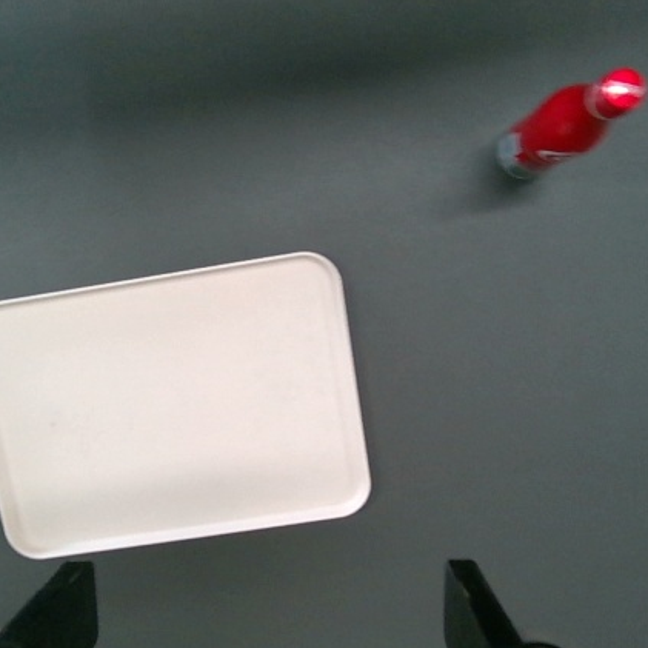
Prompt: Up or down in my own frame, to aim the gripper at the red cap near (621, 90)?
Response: Shift up.

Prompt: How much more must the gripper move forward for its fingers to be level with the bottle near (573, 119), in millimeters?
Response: Approx. 292 millimeters.

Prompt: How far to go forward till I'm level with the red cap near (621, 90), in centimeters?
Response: 25.0 centimeters ahead.

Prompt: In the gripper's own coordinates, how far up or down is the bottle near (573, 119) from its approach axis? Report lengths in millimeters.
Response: Shift 194 millimeters up.

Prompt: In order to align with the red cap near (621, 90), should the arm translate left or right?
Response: Right.

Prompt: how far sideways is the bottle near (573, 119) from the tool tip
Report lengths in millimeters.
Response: 202 millimeters to the right, more or less.

